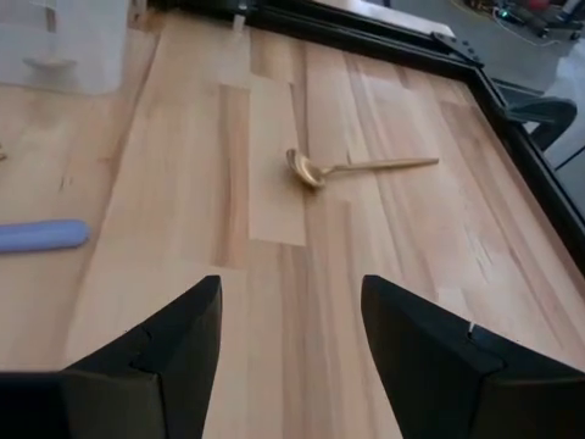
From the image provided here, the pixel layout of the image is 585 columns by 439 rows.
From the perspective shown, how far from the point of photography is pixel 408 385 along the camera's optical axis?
8.3cm

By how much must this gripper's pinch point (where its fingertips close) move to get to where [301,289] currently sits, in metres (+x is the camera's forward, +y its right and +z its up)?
(0.142, 0.004, -0.025)

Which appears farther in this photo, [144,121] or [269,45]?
[269,45]

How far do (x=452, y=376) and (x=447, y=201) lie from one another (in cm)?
31.4

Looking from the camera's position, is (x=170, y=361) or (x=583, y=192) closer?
(x=170, y=361)

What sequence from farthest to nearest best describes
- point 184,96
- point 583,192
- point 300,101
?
point 583,192
point 300,101
point 184,96

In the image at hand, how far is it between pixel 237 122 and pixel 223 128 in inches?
0.65

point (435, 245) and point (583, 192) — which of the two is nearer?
point (435, 245)

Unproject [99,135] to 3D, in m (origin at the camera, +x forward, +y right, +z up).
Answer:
(0.278, -0.142, 0.062)

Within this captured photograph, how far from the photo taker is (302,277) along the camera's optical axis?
25.8cm

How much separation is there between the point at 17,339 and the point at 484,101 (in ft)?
1.723

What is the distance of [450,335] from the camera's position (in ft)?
0.239

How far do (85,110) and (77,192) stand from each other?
0.276ft

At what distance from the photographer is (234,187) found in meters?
0.289

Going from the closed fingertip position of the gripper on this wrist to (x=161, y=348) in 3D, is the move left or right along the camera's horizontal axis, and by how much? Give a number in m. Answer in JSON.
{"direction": "left", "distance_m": 0.023}

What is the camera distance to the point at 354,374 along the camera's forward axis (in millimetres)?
227

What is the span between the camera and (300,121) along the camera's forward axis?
366mm

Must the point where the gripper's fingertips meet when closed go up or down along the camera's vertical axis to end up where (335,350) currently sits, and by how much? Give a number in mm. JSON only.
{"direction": "down", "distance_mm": 58}

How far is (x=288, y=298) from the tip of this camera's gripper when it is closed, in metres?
0.138

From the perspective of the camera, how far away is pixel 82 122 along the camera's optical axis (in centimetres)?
28.1

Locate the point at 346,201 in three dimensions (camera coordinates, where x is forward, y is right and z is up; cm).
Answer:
(31.8, 4.2, 1.4)

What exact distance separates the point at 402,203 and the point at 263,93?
0.545ft

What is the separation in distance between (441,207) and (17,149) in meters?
0.331

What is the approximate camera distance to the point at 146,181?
266mm

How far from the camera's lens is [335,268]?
0.890 feet

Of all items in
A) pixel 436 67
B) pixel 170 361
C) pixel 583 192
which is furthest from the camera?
pixel 583 192

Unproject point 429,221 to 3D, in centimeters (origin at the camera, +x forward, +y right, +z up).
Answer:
(33.4, 11.2, -0.1)
